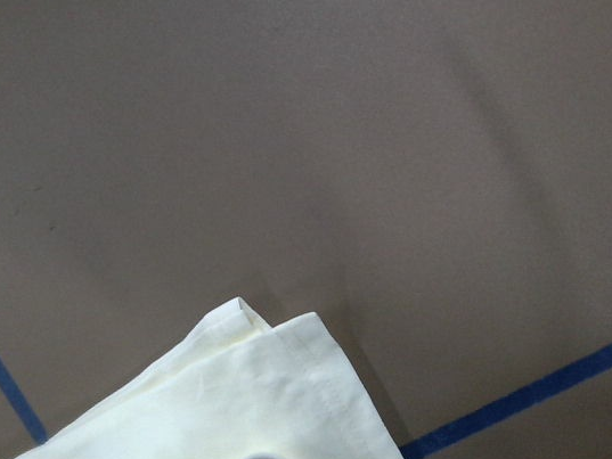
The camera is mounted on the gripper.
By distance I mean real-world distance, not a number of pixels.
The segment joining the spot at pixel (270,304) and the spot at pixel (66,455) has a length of 5 in.
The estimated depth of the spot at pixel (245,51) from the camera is 10 in.
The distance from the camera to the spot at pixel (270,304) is 10 in.
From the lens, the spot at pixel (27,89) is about 10 in away.
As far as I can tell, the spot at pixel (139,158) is 10 in from the camera.
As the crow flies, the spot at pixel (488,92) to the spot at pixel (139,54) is 6 in.
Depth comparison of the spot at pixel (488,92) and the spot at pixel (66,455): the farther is the spot at pixel (66,455).
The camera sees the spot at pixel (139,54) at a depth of 10 in.
